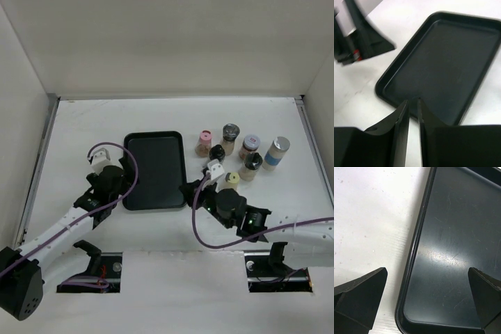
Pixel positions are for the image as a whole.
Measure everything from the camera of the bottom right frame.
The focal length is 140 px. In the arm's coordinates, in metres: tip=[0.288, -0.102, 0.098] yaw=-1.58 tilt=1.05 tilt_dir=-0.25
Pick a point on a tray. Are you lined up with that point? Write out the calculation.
Tray: pixel (470, 239)
Going straight down, the gripper lands at: (411, 271)
Offset right in the image ~ 0.122 m
Offset up in the image ~ 0.063 m
Image right, in the arm's axes = (cos(yaw), sin(yaw)) = (cos(-1.58), sin(-1.58)) = (-0.009, -1.000)
Image up, in the arm's axes = (-sin(yaw), cos(yaw)) = (1.000, -0.009)
Move = offset right * image right + offset up * image up = 0.122 * (-0.009, -1.000) + 0.063 * (1.000, -0.009) = (0.062, -0.123) m
Target = tip + move = (0.288, -0.102) + (0.062, -0.123) = (0.350, -0.225) m
Length of the move = sqrt(0.062**2 + (-0.123)**2) = 0.138 m
Lined up (within 0.02 m)? 0.138 >= 0.02, so no
